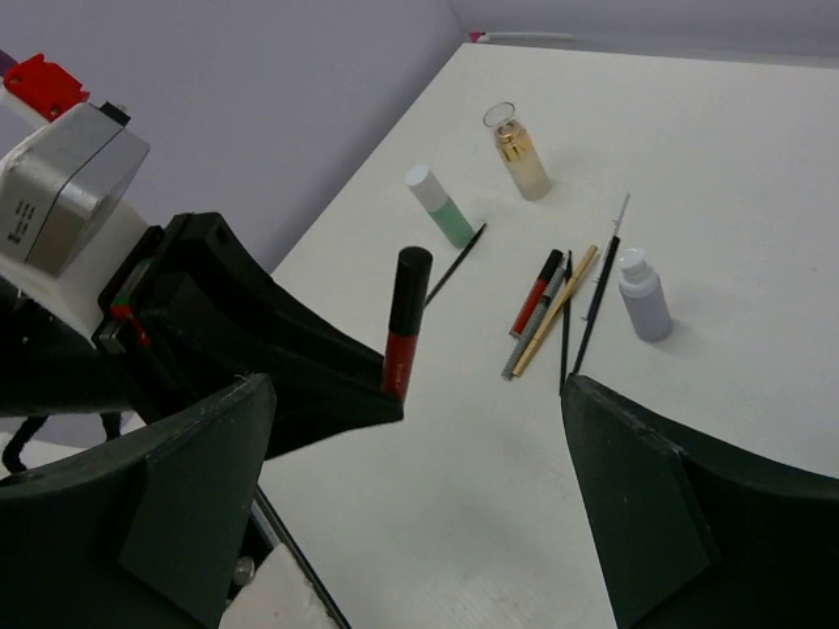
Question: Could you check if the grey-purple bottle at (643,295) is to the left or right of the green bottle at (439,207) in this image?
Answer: Right.

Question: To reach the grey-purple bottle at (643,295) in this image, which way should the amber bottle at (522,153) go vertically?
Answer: Down.

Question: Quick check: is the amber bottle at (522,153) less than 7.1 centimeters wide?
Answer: Yes.

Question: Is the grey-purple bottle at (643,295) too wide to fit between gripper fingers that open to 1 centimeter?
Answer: Yes.

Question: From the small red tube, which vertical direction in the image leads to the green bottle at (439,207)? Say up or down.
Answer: Up.

